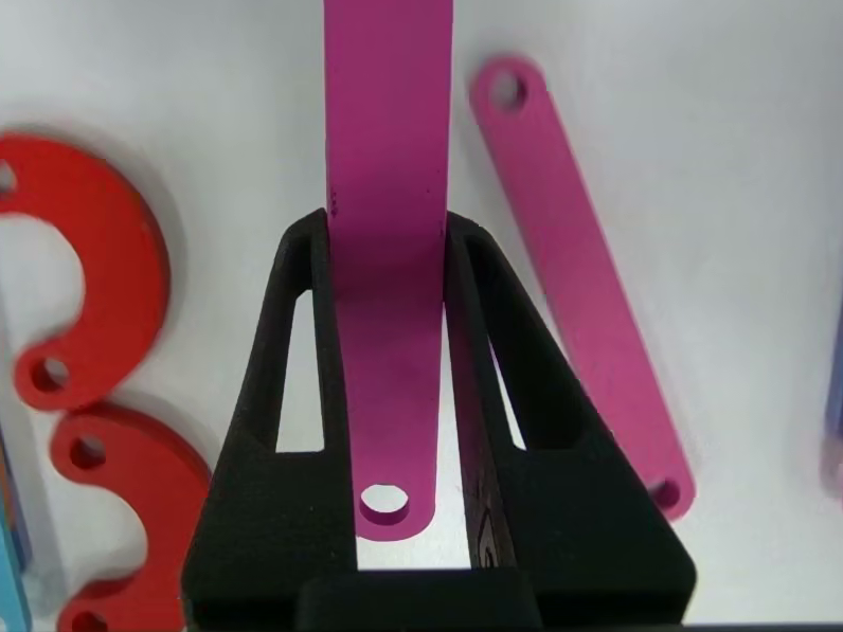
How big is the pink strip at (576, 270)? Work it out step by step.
Actual size: about 12.8 cm
Edge pixels: (495, 60), (672, 518)
Apparent size = sqrt((672 - 495)^2 + (518 - 60)^2) = 491 px
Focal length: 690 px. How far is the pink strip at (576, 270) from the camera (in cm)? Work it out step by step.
Depth = focal length * actual size / apparent size = 690 * 12.8 / 491 = 18.0 cm
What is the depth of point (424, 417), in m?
0.129
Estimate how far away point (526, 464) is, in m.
0.078
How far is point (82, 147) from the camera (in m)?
0.173
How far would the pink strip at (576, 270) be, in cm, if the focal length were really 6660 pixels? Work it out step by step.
Depth = focal length * actual size / apparent size = 6660 * 12.8 / 491 = 173.6 cm
